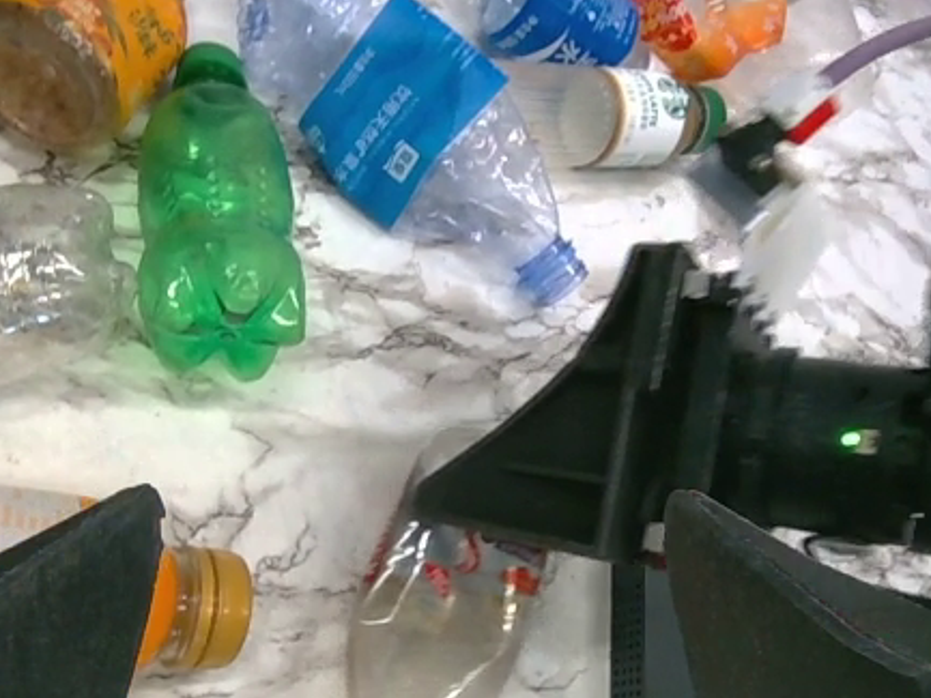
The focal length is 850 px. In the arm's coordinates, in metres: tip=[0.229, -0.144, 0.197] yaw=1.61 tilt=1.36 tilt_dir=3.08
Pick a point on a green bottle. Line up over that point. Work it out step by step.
Green bottle: pixel (220, 273)
Where the gripper would land: (225, 650)
Gap right in the image ≈ -0.025 m
Gap up in the image ≈ 0.115 m
Image right, in the arm's axes = (cos(yaw), sin(yaw)) = (cos(1.61), sin(1.61)) = (-0.039, 0.999)
Image up, in the arm's axes = (-sin(yaw), cos(yaw)) = (-0.999, -0.039)
Move = gap right × image right + gap up × image up = -0.025 × (-0.039, 0.999) + 0.115 × (-0.999, -0.039) = (-0.114, -0.029) m
Goal = tip + move = (0.229, -0.144) + (-0.114, -0.029) = (0.115, -0.173) m
Distance to move = √((-0.114)² + (-0.029)²) = 0.118 m
Lined up to begin with (within 0.02 m)? 0.118 ≥ 0.02, so no
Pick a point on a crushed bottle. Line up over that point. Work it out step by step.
Crushed bottle: pixel (446, 602)
Where the gripper would land: (225, 650)
Gap right in the image ≈ 0.071 m
Gap up in the image ≈ 0.019 m
Image right, in the arm's axes = (cos(yaw), sin(yaw)) = (cos(1.61), sin(1.61)) = (-0.039, 0.999)
Image up, in the arm's axes = (-sin(yaw), cos(yaw)) = (-0.999, -0.039)
Move = gap right × image right + gap up × image up = 0.071 × (-0.039, 0.999) + 0.019 × (-0.999, -0.039) = (-0.022, 0.070) m
Goal = tip + move = (0.229, -0.144) + (-0.022, 0.070) = (0.207, -0.074) m
Distance to move = √((-0.022)² + 0.070²) = 0.073 m
Lined up to begin with (within 0.02 m)? 0.073 ≥ 0.02, so no
